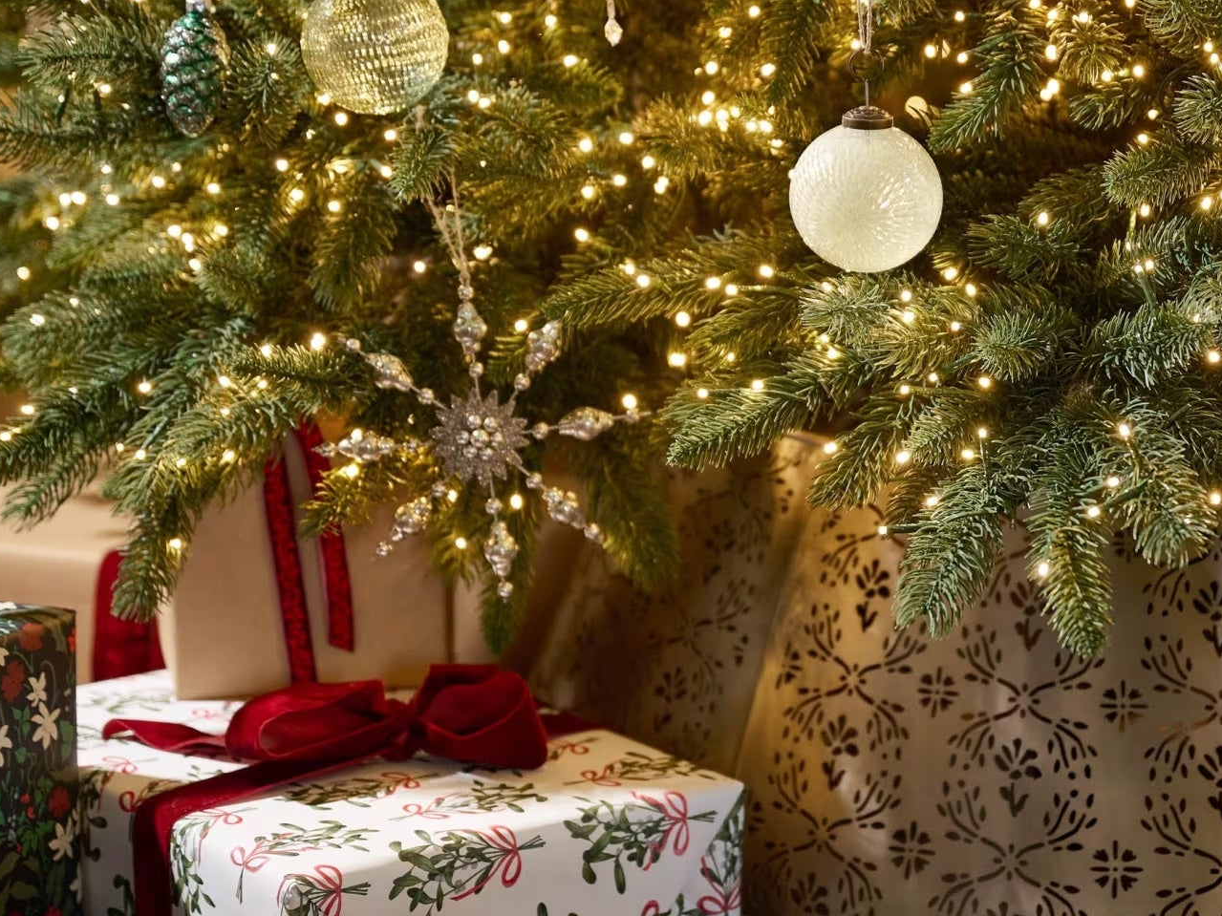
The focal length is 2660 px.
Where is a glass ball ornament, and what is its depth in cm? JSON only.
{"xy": [865, 193], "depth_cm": 139.7}
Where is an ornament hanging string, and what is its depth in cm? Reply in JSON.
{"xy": [865, 15], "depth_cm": 143.1}
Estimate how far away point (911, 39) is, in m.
1.496
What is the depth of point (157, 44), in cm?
156.0
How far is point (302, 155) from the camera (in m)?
1.591
